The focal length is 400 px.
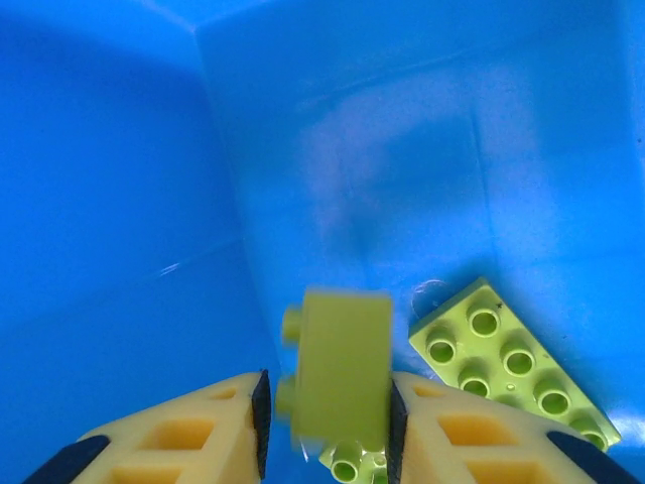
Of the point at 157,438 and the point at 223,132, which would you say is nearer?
the point at 157,438

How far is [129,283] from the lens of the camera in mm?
95

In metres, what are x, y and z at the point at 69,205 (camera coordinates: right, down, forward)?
(-0.053, -0.008, 0.083)

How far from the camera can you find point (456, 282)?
13.1cm

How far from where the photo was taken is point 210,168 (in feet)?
0.427

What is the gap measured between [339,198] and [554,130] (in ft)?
0.220

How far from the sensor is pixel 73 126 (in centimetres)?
8.6

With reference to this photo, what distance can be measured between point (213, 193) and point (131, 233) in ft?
0.122

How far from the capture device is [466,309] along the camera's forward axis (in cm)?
12.4

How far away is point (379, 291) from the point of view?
138 millimetres

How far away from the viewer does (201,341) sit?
0.377 ft

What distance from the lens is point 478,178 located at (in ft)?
0.401

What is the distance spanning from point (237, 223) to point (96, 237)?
0.056 meters

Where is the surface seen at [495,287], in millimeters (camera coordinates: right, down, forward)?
(57, 14, 128)

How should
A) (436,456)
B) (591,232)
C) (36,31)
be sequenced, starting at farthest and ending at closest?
(591,232) > (36,31) > (436,456)

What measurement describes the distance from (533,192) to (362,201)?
0.052 metres

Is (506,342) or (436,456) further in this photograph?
(506,342)
